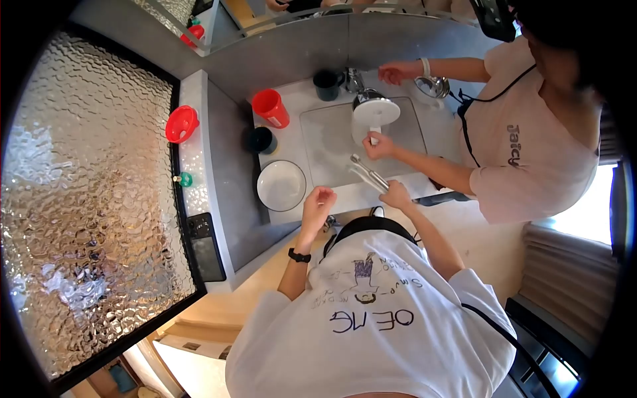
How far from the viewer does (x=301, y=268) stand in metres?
0.487

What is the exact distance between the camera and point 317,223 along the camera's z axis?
1.565 feet

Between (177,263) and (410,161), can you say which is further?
(410,161)

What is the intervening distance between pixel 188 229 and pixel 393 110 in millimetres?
595

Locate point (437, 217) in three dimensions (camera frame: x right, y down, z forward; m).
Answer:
(1.240, 0.056, 1.767)

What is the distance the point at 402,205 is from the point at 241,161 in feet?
1.819

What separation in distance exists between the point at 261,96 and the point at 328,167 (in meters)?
0.395

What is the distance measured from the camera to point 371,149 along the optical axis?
1.872 feet

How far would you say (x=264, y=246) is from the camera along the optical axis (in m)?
0.757

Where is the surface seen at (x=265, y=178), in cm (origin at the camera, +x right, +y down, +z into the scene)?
(-16.8, -12.0, 70.7)

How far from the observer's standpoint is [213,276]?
1.399 feet

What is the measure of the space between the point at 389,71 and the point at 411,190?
1.333 feet

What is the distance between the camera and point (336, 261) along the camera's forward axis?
1.487 ft

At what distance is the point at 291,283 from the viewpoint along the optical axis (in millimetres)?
470

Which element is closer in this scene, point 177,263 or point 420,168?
point 177,263

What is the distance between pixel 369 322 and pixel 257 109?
599 millimetres

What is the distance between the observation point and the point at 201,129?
421 millimetres

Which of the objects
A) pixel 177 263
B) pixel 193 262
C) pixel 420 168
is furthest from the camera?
pixel 420 168

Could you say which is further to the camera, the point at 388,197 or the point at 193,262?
the point at 388,197

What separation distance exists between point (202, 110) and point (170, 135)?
106 millimetres

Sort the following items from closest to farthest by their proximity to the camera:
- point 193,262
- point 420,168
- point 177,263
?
point 177,263 → point 193,262 → point 420,168

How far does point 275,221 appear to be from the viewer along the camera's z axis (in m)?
0.748

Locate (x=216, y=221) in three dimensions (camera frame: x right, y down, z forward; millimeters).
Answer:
(-226, 22, 442)
